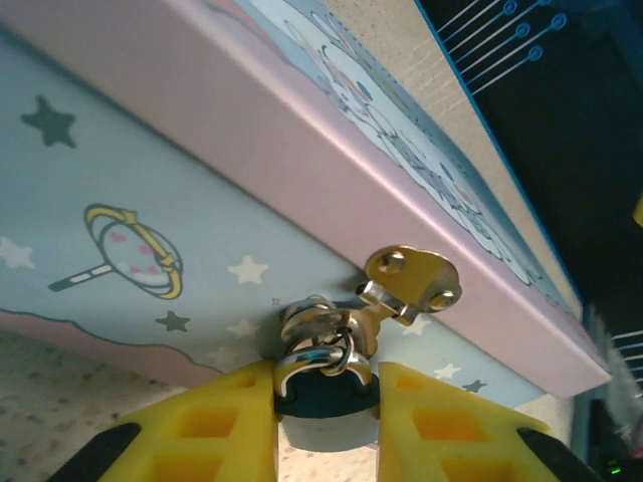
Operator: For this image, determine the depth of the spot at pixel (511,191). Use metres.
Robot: Depth: 0.512 m.
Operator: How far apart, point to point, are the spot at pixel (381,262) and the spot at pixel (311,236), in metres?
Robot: Close to 0.013 m.
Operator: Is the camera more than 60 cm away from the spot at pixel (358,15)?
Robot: Nope
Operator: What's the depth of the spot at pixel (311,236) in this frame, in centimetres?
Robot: 6.8 cm.
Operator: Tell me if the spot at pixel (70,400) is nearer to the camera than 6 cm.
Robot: Nope
